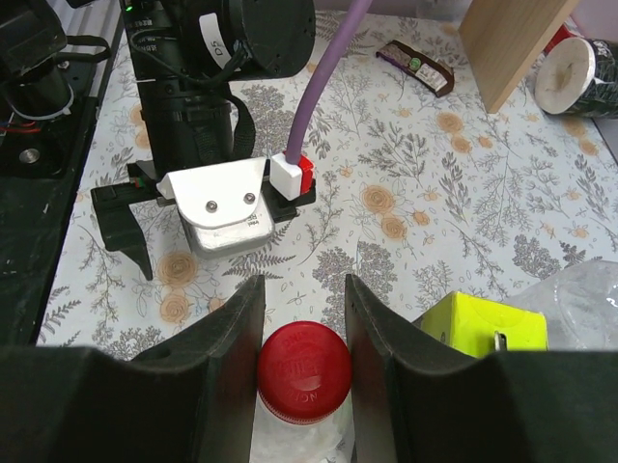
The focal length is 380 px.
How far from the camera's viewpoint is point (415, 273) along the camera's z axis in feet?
1.356

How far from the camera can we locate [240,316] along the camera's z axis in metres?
0.100

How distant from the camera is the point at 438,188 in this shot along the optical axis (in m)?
0.474

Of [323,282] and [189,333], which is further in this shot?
[323,282]

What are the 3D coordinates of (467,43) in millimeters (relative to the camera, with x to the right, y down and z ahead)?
(259, -314, 614)

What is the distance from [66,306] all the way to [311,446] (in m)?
0.256

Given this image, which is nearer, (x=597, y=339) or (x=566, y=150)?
(x=597, y=339)

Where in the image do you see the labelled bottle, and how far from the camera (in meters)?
[583,307], 0.235 meters

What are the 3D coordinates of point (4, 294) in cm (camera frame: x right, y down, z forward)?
(-28.4, 5.5, 35.0)

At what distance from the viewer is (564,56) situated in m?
0.531

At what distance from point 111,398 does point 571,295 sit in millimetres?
279

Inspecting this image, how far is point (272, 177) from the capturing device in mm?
196

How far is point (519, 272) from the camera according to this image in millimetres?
431

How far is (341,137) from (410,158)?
0.094 m

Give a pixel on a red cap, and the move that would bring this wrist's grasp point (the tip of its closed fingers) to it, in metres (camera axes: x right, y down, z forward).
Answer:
(303, 371), offset (0.000, 0.021, -0.037)

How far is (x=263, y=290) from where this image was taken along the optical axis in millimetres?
130

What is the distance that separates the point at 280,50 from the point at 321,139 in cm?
29.5

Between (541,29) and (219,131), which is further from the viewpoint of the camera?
(541,29)

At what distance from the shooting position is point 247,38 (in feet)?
0.583
